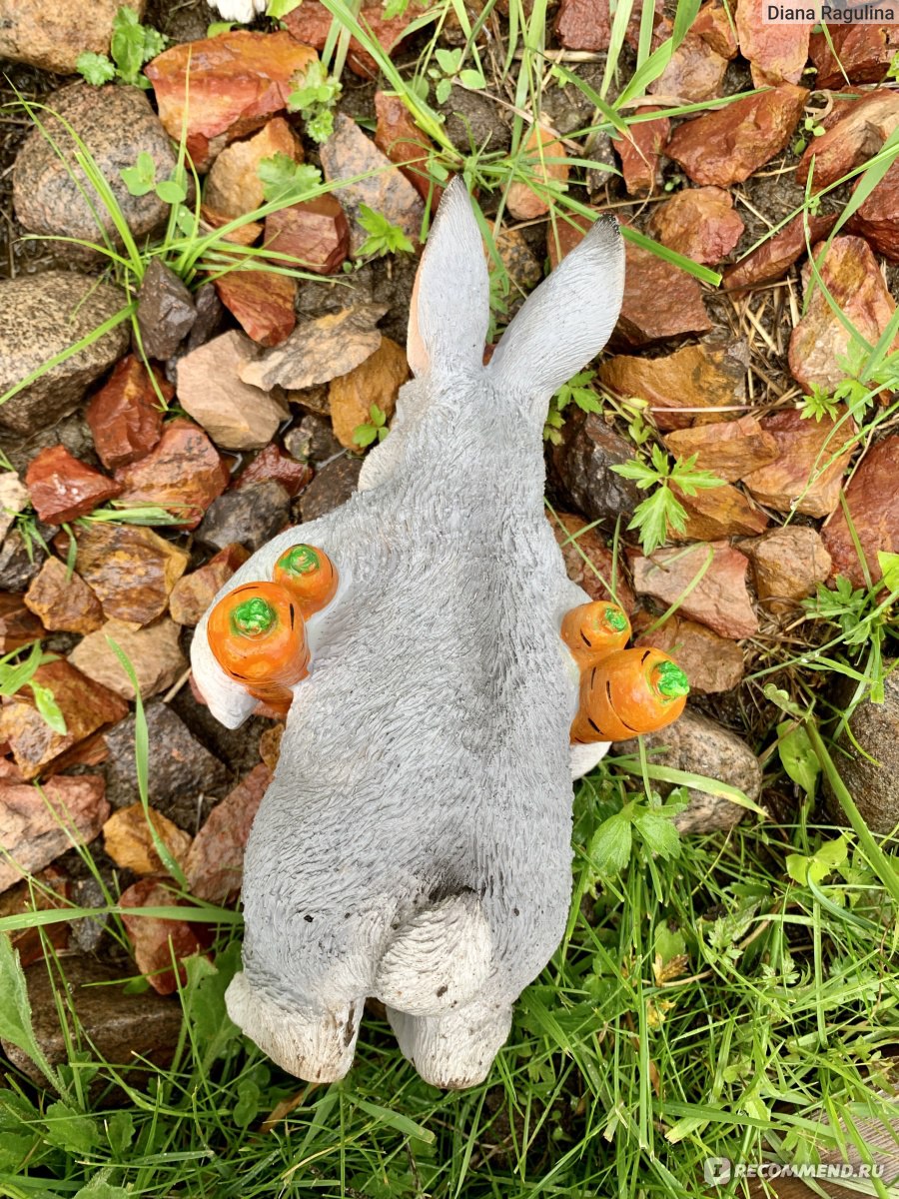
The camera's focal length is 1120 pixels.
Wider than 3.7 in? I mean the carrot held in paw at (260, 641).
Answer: No.
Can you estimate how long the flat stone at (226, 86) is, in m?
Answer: 0.073 m.
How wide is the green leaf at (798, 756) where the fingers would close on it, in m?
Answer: 0.016 m.
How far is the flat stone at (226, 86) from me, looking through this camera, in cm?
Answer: 49.6 cm.
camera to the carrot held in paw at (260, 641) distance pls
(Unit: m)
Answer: 0.365 m.
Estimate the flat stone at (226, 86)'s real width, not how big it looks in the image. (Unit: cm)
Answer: 4.6 cm.
